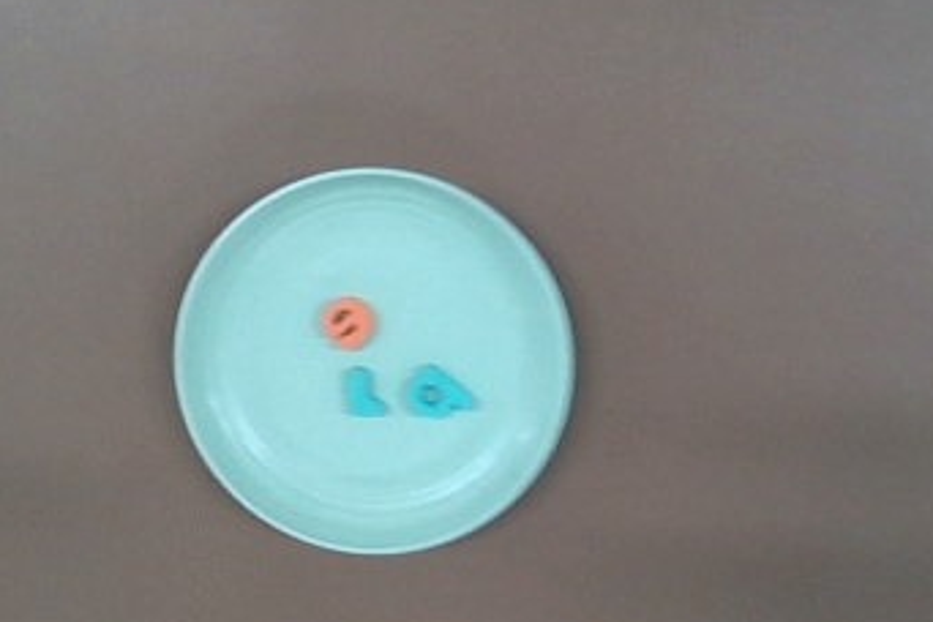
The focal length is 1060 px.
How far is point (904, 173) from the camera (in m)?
0.52
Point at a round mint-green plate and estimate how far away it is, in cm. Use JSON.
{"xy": [388, 446], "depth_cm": 55.5}
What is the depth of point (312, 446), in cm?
55.7
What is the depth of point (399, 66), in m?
0.52
